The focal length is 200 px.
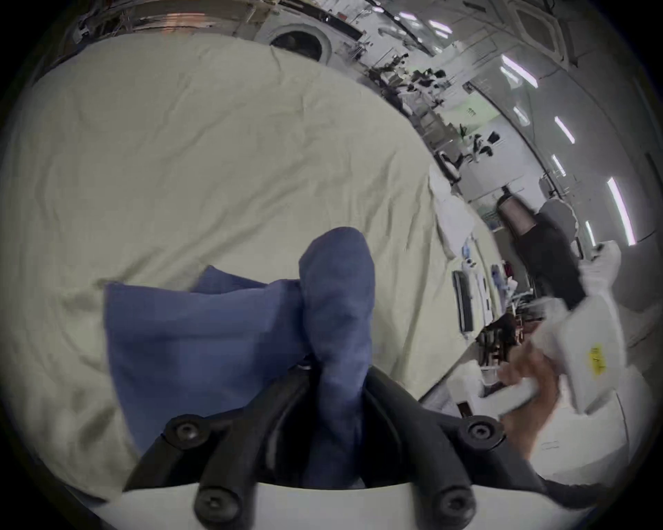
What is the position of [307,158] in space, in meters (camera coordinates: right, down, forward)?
(-0.036, -0.157, 0.260)

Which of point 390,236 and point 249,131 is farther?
point 390,236

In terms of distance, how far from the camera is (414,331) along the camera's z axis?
292 millimetres

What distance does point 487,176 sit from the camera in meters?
3.186

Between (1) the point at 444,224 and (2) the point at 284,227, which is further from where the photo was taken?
(1) the point at 444,224

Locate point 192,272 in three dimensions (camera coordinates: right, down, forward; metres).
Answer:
(-0.117, 0.006, 0.139)

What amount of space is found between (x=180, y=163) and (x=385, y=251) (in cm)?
29.9

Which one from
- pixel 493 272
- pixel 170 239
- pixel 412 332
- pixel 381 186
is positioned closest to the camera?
pixel 170 239

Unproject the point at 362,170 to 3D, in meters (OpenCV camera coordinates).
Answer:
(0.057, -0.175, 0.334)

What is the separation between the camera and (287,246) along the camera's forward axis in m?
0.204

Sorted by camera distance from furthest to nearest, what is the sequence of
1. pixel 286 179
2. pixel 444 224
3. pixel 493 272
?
pixel 493 272, pixel 444 224, pixel 286 179

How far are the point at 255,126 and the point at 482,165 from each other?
4.965 meters

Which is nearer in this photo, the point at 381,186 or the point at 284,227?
the point at 284,227

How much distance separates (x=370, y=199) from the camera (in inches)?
12.49

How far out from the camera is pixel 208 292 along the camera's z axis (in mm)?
143

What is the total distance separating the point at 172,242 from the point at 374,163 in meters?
0.381

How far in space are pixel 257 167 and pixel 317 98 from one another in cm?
30.8

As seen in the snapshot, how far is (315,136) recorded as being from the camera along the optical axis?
0.943 feet

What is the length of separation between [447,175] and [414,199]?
379.0cm

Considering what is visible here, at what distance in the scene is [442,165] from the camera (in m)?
3.101

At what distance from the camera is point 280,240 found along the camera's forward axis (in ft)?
0.659

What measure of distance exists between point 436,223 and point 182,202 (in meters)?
0.526

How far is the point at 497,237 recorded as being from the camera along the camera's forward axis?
2.574 m
